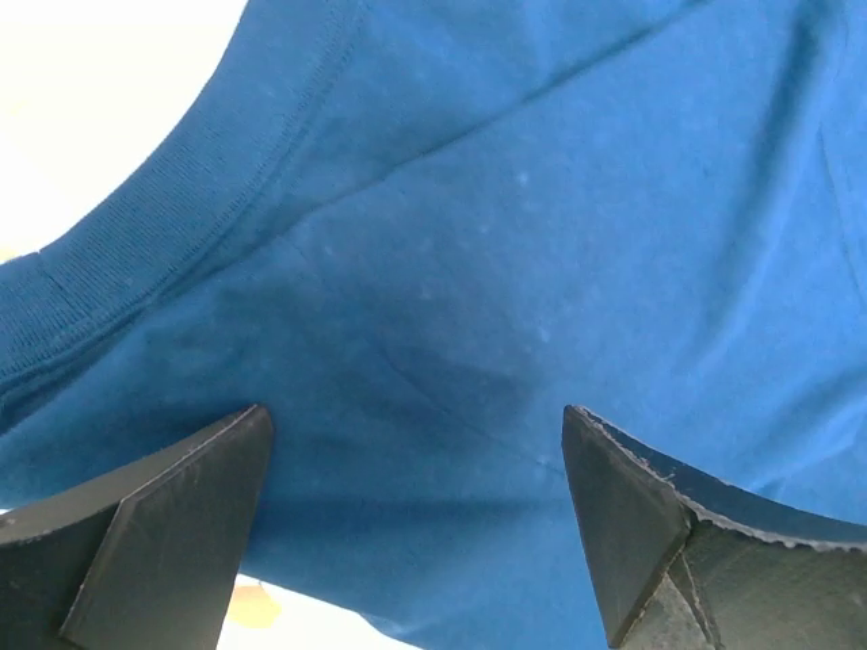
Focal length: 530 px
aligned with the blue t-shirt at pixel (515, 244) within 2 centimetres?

no

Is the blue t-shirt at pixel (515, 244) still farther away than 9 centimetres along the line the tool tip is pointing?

no

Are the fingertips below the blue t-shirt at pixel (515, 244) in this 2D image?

yes

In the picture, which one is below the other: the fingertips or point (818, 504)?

point (818, 504)

